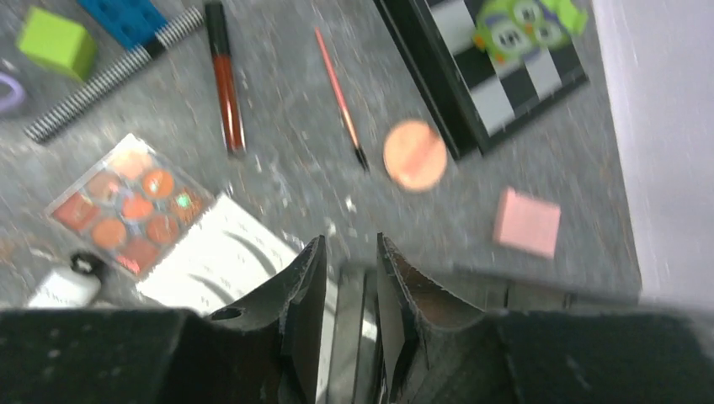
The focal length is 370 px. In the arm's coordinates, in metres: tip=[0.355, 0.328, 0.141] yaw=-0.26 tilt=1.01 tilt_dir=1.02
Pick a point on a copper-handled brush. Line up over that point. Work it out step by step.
Copper-handled brush: at (360, 155)
Where the gripper would land: (279, 235)
Error right in the picture ≈ 0.064 m
Error up in the picture ≈ 0.064 m
Picture right, in the arm's axes = (cos(yaw), sin(yaw)) = (cos(-0.26), sin(-0.26)) = (0.966, -0.257)
Picture up, in the arm's axes = (-sin(yaw), cos(yaw)) = (0.257, 0.966)
Move = error right * picture right + error up * picture up = 0.064 * (0.966, -0.257) + 0.064 * (0.257, 0.966) = (0.078, 0.045) m
Target = tip + move = (0.355, 0.328) + (0.078, 0.045) = (0.433, 0.373) m
Length of the move = sqrt(0.078^2 + 0.045^2) = 0.090 m
Lined up before moving (within 0.02 m)? 0.090 >= 0.02, so no
